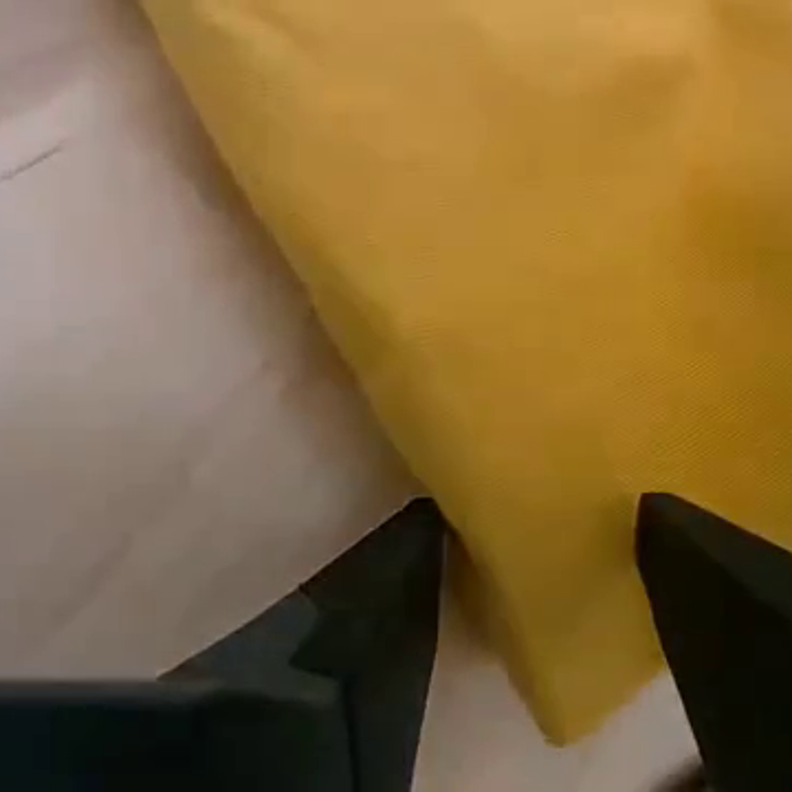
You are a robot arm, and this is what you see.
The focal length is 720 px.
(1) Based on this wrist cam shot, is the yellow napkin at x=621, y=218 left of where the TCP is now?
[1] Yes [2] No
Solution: 2
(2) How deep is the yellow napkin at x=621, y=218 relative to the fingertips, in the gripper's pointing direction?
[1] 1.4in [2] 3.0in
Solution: 1
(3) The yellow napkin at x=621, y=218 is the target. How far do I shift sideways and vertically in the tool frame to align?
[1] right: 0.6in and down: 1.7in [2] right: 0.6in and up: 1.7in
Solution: 2
